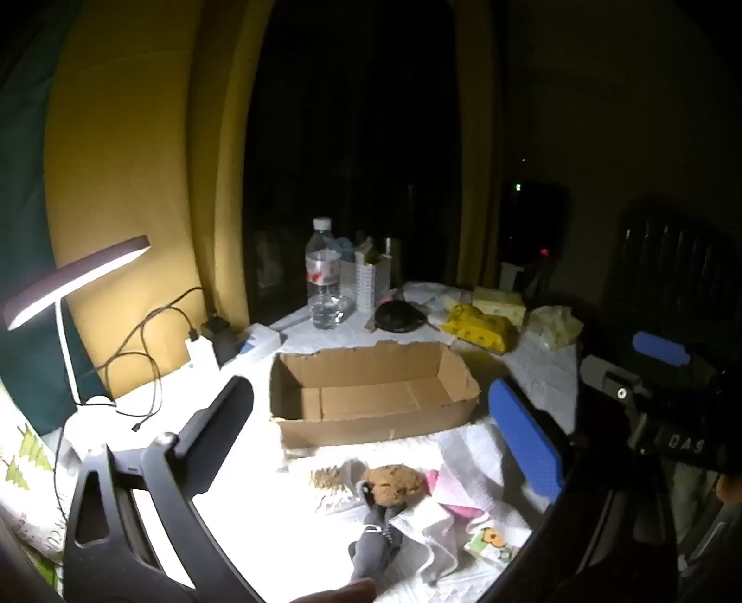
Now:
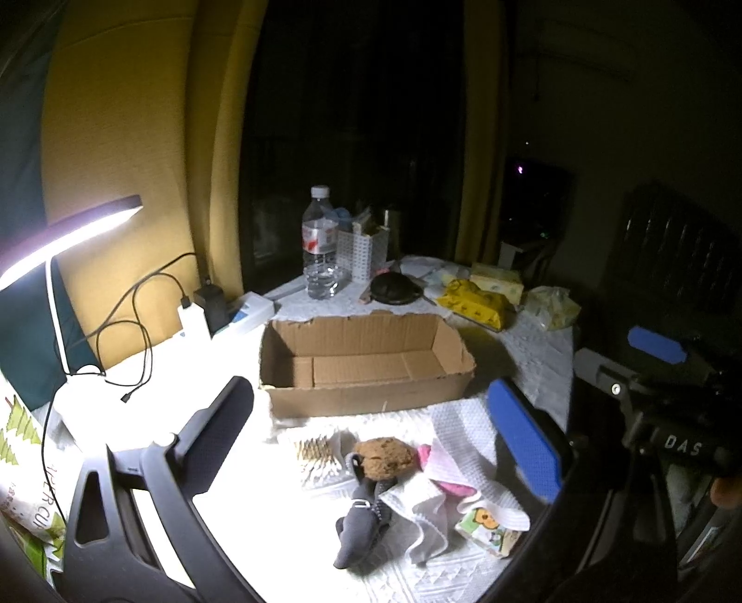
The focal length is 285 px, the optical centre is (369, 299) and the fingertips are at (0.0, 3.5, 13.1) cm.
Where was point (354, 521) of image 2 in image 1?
[366, 545]
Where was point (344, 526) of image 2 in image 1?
[356, 550]
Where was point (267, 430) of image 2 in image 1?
[279, 461]
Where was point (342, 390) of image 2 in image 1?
[349, 421]
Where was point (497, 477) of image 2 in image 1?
[504, 498]
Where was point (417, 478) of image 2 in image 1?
[426, 503]
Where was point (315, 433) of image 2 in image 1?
[325, 463]
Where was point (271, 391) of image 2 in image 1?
[281, 423]
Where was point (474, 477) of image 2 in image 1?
[481, 499]
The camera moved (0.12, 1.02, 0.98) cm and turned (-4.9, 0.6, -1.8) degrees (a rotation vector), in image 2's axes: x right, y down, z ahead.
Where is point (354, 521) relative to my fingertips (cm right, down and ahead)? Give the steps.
Same point in image 1: (366, 545)
Lens distortion: too large to triangulate
Depth: about 18.0 cm
Right of the camera: about -1.2 cm
Down from the camera: about 18.2 cm
Offset = (right, down, depth) - fingertips = (-1.2, 18.2, 18.0) - (0.0, 3.5, 13.1) = (-1.2, 14.7, 4.9) cm
Between the fingers? no
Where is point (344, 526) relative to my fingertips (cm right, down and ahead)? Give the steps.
Same point in image 1: (356, 550)
Lens distortion: too large to triangulate
Depth: about 18.0 cm
Right of the camera: about -2.1 cm
Down from the camera: about 18.8 cm
Offset = (right, down, depth) - fingertips = (-2.1, 18.8, 18.0) - (0.0, 3.5, 13.1) = (-2.1, 15.3, 4.9) cm
Between the fingers? no
